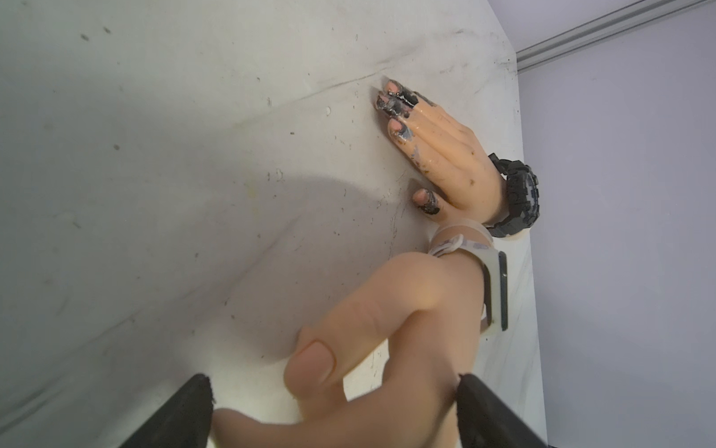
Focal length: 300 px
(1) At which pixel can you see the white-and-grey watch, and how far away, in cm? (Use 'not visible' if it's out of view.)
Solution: (495,291), 18 cm
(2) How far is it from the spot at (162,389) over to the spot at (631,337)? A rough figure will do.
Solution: approximately 70 cm
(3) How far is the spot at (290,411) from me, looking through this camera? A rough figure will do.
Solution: approximately 14 cm
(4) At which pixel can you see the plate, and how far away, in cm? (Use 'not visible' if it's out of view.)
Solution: not visible
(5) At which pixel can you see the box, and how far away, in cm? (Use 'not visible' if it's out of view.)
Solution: not visible
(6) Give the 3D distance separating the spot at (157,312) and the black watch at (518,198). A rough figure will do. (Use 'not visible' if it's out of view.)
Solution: approximately 29 cm
